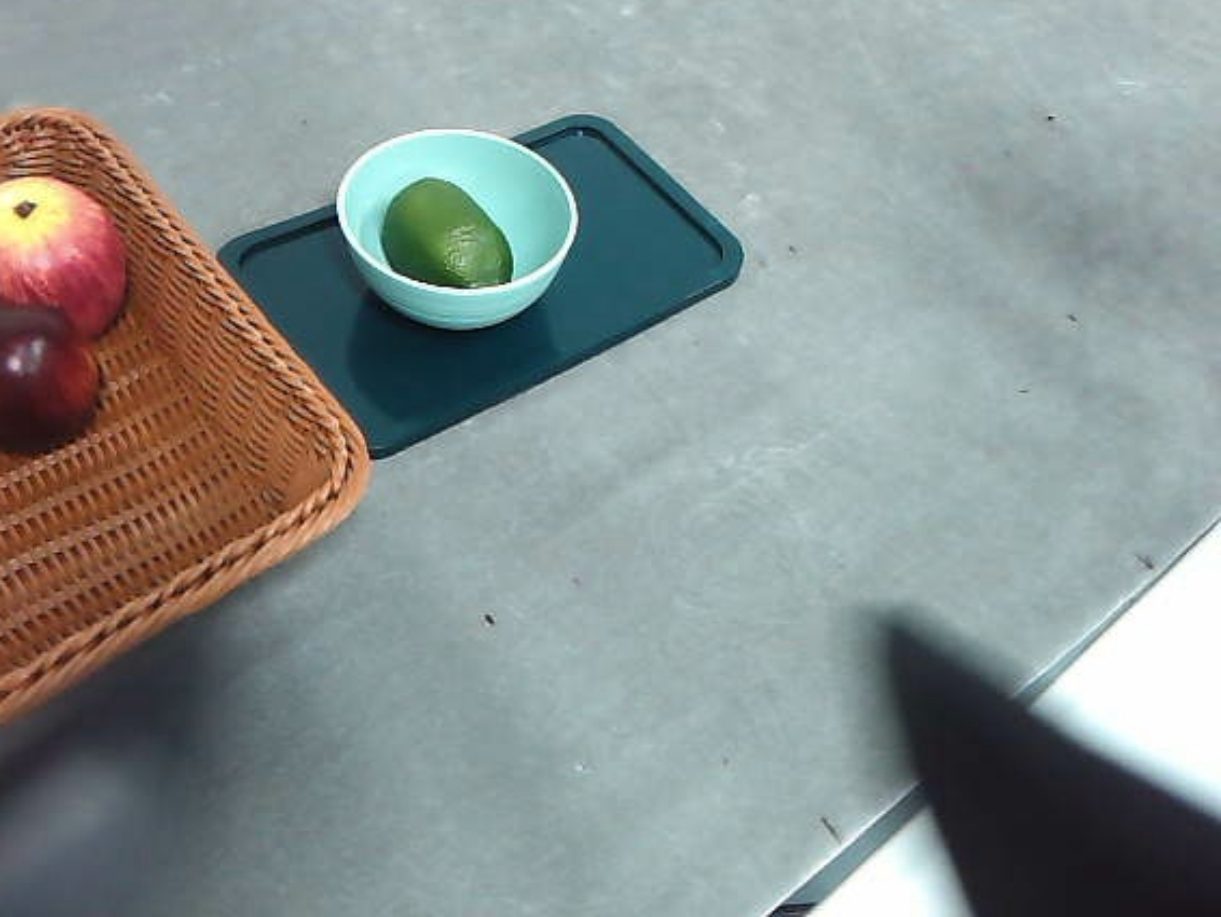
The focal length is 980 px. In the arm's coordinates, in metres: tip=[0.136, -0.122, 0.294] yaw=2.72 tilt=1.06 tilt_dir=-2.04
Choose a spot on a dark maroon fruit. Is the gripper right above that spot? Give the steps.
Dark maroon fruit: pixel (16, 374)
Where the gripper would land: below the picture
Error right in the picture ≈ -0.200 m
Error up in the picture ≈ 0.211 m
Picture right, in the arm's axes = (cos(yaw), sin(yaw)) = (cos(2.72), sin(2.72)) = (-0.912, 0.409)
Picture up, in the arm's axes = (-sin(yaw), cos(yaw)) = (-0.409, -0.912)
Move = error right × picture right + error up × picture up = -0.200 × (-0.912, 0.409) + 0.211 × (-0.409, -0.912) = (0.096, -0.274) m
Goal = tip + move = (0.136, -0.122) + (0.096, -0.274) = (0.232, -0.396) m
Length of the move = √(0.096² + (-0.274)²) = 0.290 m
Lined up (within 0.02 m)? 0.290 ≥ 0.02, so no
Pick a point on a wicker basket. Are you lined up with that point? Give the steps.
Wicker basket: pixel (165, 462)
Where the gripper would land: below the picture
Error right in the picture ≈ -0.153 m
Error up in the picture ≈ 0.210 m
Picture right, in the arm's axes = (cos(yaw), sin(yaw)) = (cos(2.72), sin(2.72)) = (-0.912, 0.409)
Picture up, in the arm's axes = (-sin(yaw), cos(yaw)) = (-0.409, -0.912)
Move = error right × picture right + error up × picture up = -0.153 × (-0.912, 0.409) + 0.210 × (-0.409, -0.912) = (0.054, -0.254) m
Goal = tip + move = (0.136, -0.122) + (0.054, -0.254) = (0.190, -0.376) m
Length of the move = √(0.054² + (-0.254)²) = 0.260 m
Lined up (within 0.02 m)? 0.260 ≥ 0.02, so no
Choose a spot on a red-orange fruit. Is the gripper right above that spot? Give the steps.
Red-orange fruit: pixel (42, 255)
Where the gripper would land: below the picture
Error right in the picture ≈ -0.205 m
Error up in the picture ≈ 0.270 m
Picture right, in the arm's axes = (cos(yaw), sin(yaw)) = (cos(2.72), sin(2.72)) = (-0.912, 0.409)
Picture up, in the arm's axes = (-sin(yaw), cos(yaw)) = (-0.409, -0.912)
Move = error right × picture right + error up × picture up = -0.205 × (-0.912, 0.409) + 0.270 × (-0.409, -0.912) = (0.077, -0.330) m
Goal = tip + move = (0.136, -0.122) + (0.077, -0.330) = (0.213, -0.452) m
Length of the move = √(0.077² + (-0.330)²) = 0.339 m
Lined up (within 0.02 m)? 0.339 ≥ 0.02, so no
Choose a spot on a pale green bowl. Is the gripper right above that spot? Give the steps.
Pale green bowl: pixel (523, 199)
Where the gripper would land: below the picture
Error right in the picture ≈ 0.006 m
Error up in the picture ≈ 0.366 m
Picture right, in the arm's axes = (cos(yaw), sin(yaw)) = (cos(2.72), sin(2.72)) = (-0.912, 0.409)
Picture up, in the arm's axes = (-sin(yaw), cos(yaw)) = (-0.409, -0.912)
Move = error right × picture right + error up × picture up = 0.006 × (-0.912, 0.409) + 0.366 × (-0.409, -0.912) = (-0.155, -0.331) m
Goal = tip + move = (0.136, -0.122) + (-0.155, -0.331) = (-0.019, -0.453) m
Length of the move = √((-0.155)² + (-0.331)²) = 0.365 m
Lined up (within 0.02 m)? 0.365 ≥ 0.02, so no
